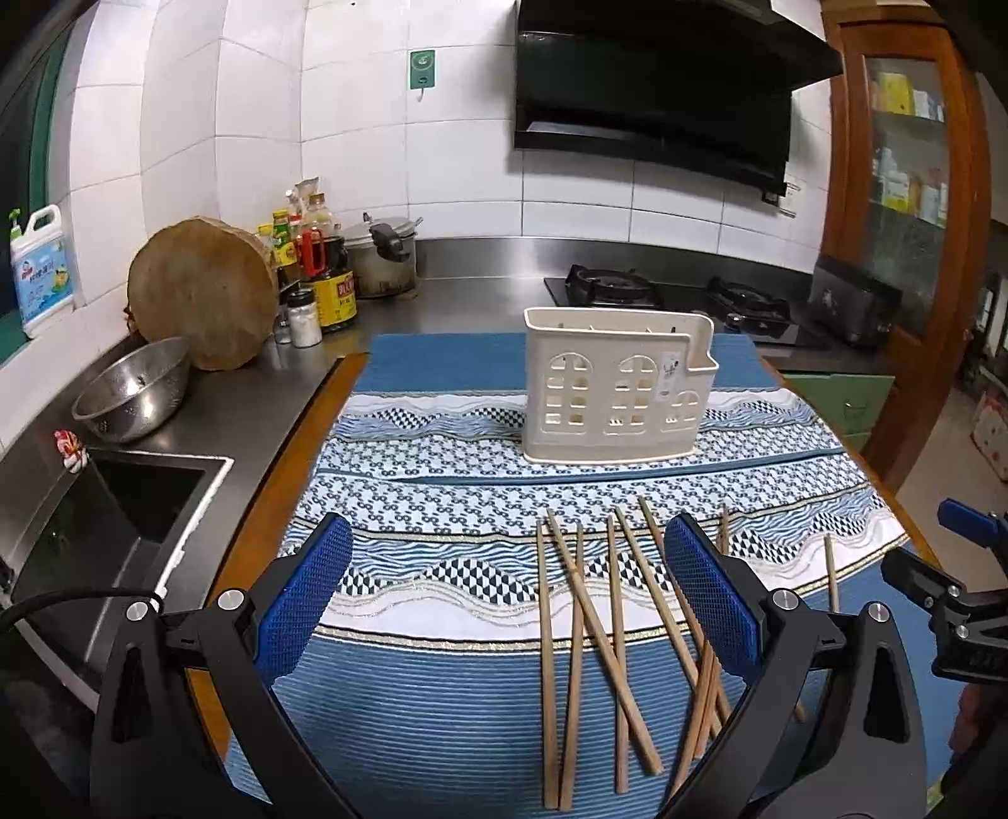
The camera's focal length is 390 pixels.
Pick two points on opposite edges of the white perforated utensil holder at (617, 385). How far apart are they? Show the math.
Actual size ≈ 15.6 cm
Edges: (619, 462), (621, 309)
Apparent size = sqrt((621 - 619)^2 + (462 - 309)^2) = 153 px
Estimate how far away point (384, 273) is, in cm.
87.3
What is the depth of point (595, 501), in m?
0.353
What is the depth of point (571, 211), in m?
1.026
